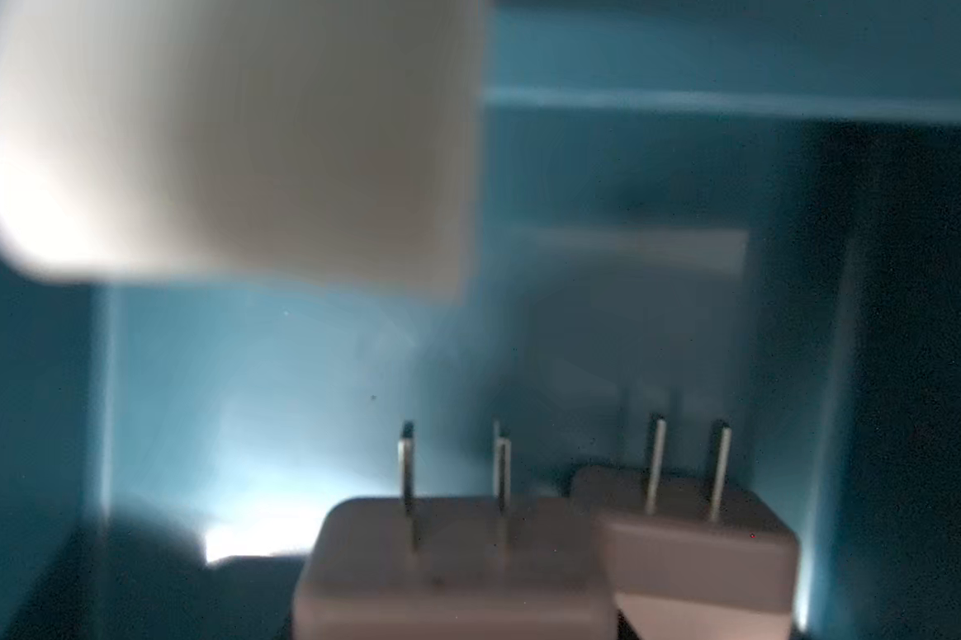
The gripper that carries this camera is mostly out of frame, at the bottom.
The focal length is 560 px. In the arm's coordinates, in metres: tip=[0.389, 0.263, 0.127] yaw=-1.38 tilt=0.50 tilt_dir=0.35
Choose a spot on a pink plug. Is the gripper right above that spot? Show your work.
Pink plug: pixel (445, 602)
Spot straight below the gripper: (468, 635)
Offset right in the picture ≈ -0.001 m
Offset up in the picture ≈ 0.016 m
Picture right, in the arm's axes = (cos(yaw), sin(yaw)) = (cos(-1.38), sin(-1.38)) = (0.190, -0.982)
Picture up, in the arm's axes = (-sin(yaw), cos(yaw)) = (0.982, 0.190)
Move = offset right * picture right + offset up * picture up = -0.001 * (0.190, -0.982) + 0.016 * (0.982, 0.190) = (0.016, 0.004) m
Target = tip + move = (0.389, 0.263) + (0.016, 0.004) = (0.405, 0.267) m
Distance to move = sqrt(0.016^2 + 0.004^2) = 0.016 m
Lined up (within 0.02 m)? 0.016 < 0.02, so yes
